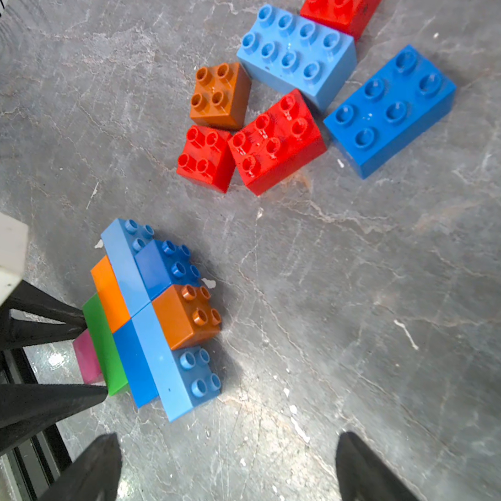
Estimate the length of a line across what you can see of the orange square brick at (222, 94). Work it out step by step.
Real size ~ 3.6 cm
Opposite edges: (194, 89), (247, 99)
Apparent size = sqrt((247 - 194)**2 + (99 - 89)**2) = 54 px
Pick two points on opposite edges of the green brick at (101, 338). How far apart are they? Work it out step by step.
Real size ~ 6.4 cm
Opposite edges: (89, 299), (119, 391)
Apparent size = sqrt((119 - 89)**2 + (391 - 299)**2) = 97 px
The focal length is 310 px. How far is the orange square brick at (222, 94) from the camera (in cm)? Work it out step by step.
Distance from the camera = focal length * real size / apparent size = 310 * 3.6 / 54 = 20.7 cm
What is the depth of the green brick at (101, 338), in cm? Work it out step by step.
Distance from the camera = focal length * real size / apparent size = 310 * 6.4 / 97 = 20.5 cm
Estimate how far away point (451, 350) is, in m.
0.141
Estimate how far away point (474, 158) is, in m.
0.144
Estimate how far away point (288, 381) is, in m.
0.175
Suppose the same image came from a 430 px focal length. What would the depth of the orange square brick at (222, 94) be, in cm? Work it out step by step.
Distance from the camera = focal length * real size / apparent size = 430 * 3.6 / 54 = 28.7 cm
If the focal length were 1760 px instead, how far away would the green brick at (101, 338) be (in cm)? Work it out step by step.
Distance from the camera = focal length * real size / apparent size = 1760 * 6.4 / 97 = 116.1 cm
